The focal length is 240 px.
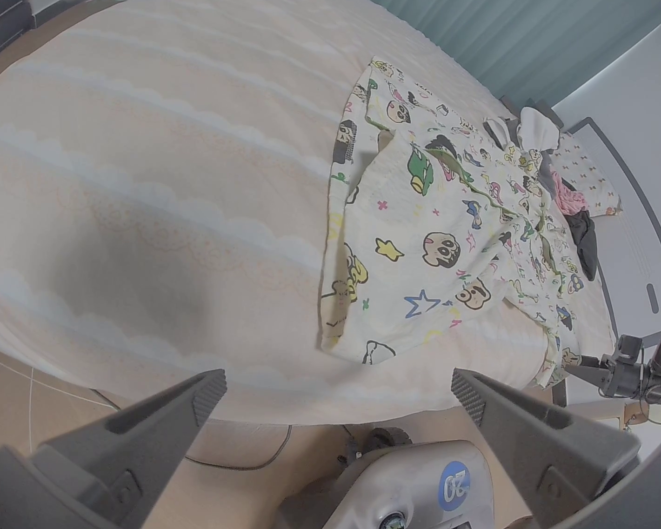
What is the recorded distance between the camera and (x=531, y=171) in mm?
462

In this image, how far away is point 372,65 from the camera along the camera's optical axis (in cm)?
31.4

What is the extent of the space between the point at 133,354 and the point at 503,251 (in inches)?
14.59

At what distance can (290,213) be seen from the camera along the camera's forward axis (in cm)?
15.0

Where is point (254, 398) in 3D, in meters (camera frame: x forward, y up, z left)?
(0.130, -0.080, 0.045)

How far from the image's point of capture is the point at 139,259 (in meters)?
0.103

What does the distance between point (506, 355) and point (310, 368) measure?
0.718 feet

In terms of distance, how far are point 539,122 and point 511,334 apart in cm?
65.6

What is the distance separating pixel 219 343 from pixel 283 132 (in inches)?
6.26

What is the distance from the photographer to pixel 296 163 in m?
0.168

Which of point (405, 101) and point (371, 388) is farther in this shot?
point (405, 101)

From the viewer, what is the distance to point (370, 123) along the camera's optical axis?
0.226 m

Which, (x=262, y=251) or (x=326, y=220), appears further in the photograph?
(x=326, y=220)

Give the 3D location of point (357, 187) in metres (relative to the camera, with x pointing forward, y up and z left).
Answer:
(0.177, 0.059, -0.020)

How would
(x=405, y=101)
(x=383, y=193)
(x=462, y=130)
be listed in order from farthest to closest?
(x=462, y=130) → (x=405, y=101) → (x=383, y=193)

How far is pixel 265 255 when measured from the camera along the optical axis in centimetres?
13.4

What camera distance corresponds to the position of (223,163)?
0.141 meters

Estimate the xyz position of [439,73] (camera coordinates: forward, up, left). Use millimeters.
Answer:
(544, 557, -318)

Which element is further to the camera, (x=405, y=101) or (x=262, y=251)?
(x=405, y=101)

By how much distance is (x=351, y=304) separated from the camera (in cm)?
14.9

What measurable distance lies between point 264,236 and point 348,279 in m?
0.058

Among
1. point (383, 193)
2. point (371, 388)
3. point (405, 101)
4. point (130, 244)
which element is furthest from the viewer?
point (405, 101)

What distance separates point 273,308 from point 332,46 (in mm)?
395
